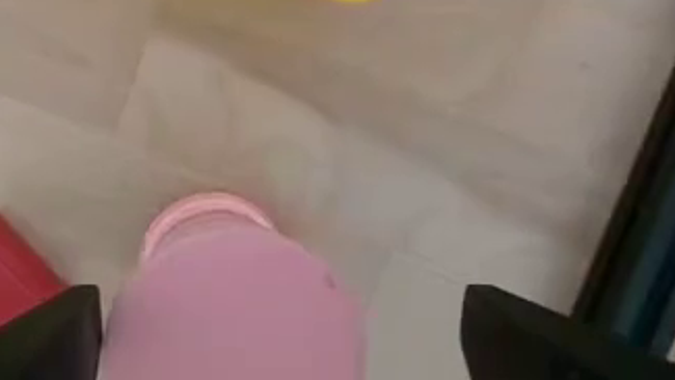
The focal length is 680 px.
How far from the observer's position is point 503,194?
8.48 inches

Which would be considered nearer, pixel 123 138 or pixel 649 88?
pixel 123 138

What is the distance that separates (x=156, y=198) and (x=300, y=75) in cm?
5.6

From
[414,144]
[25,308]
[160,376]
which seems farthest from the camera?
[414,144]

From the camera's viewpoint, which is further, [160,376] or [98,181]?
[98,181]

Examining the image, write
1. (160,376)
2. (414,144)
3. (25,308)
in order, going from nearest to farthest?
(160,376), (25,308), (414,144)

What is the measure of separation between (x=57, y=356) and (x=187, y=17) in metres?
0.14

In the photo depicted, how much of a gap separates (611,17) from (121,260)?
0.16 metres

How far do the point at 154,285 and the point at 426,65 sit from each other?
128 millimetres

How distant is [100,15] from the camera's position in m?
0.19

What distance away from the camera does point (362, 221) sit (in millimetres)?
208

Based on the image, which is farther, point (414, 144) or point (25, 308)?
point (414, 144)

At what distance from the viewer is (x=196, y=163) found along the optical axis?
19.8 cm

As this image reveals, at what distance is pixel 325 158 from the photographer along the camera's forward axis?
20.5cm

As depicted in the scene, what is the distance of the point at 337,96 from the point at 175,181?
0.179ft

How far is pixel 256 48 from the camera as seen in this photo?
19.9 centimetres

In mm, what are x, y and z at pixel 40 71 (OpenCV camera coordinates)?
(-88, -35, 187)

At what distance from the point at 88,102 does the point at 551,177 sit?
141mm

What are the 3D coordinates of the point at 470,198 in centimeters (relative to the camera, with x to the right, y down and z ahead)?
(3.9, 0.3, 21.3)

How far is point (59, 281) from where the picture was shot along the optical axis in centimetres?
19.1

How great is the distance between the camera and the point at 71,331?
0.08 meters

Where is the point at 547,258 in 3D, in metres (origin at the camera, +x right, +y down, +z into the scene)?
(0.062, 0.021, 0.219)

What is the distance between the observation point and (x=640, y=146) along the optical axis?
0.22m
